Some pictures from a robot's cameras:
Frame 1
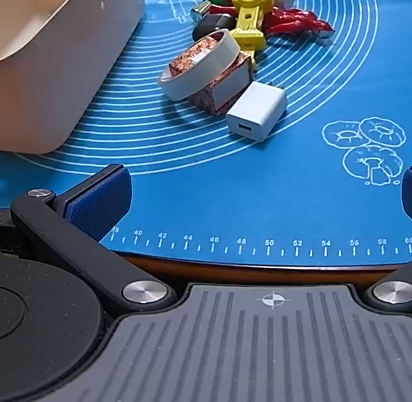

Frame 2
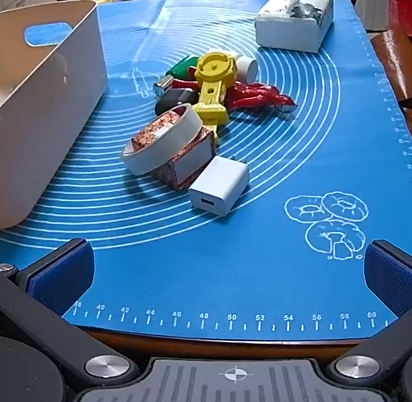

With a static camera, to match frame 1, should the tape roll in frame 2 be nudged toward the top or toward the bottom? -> toward the top
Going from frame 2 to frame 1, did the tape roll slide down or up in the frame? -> up
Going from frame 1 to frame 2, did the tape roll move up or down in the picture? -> down
